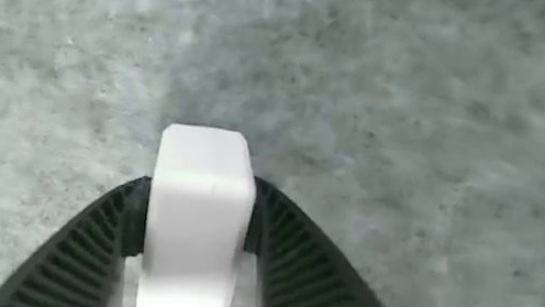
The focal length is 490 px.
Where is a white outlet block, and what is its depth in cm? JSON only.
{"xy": [195, 234], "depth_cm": 11.3}
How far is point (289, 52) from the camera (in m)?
0.13
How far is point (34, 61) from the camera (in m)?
0.14
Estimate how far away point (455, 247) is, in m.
0.13
